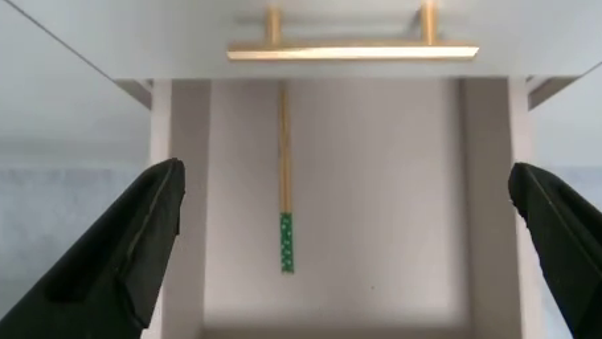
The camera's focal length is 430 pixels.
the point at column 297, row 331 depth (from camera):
500 mm
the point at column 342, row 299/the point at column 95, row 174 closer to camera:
the point at column 342, row 299
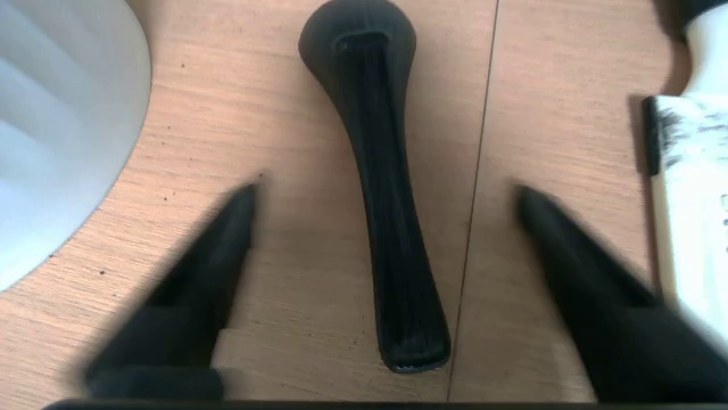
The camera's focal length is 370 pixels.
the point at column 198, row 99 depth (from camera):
161 mm
